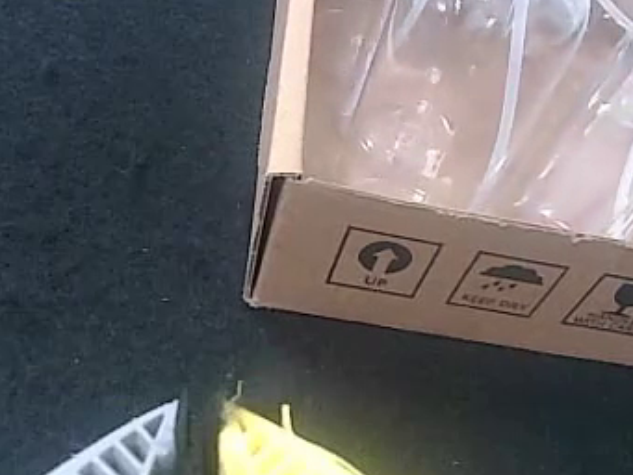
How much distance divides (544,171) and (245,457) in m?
0.188

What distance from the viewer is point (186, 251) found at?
0.768ft

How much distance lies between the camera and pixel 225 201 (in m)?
0.247

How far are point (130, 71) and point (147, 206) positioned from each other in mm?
55

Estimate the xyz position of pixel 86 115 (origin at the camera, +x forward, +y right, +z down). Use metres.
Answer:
(0.255, -0.070, -0.037)

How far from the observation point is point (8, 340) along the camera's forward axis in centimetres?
20.7

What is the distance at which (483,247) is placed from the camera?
0.661 ft

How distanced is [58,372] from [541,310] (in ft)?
0.406

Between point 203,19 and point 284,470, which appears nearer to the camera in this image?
point 284,470

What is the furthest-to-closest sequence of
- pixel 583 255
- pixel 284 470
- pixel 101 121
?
pixel 101 121
pixel 583 255
pixel 284 470

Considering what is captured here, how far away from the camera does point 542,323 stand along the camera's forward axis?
22.6 cm

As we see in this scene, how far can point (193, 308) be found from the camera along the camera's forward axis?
0.734ft

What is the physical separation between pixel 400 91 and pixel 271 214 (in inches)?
4.16

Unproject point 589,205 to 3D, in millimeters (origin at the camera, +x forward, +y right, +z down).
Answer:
(271, 86, -10)

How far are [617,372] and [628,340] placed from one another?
0.048 feet

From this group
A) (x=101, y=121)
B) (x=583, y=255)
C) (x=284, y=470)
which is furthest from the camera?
(x=101, y=121)

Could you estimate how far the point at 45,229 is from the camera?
9.00 inches

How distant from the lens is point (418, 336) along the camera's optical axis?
23.3cm

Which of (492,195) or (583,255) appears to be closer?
(583,255)

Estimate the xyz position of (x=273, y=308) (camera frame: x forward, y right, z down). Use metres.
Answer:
(0.229, -0.012, 0.020)

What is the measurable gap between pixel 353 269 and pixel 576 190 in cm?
10.0

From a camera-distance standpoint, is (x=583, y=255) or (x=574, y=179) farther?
(x=574, y=179)

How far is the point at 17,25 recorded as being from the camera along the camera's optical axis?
272mm
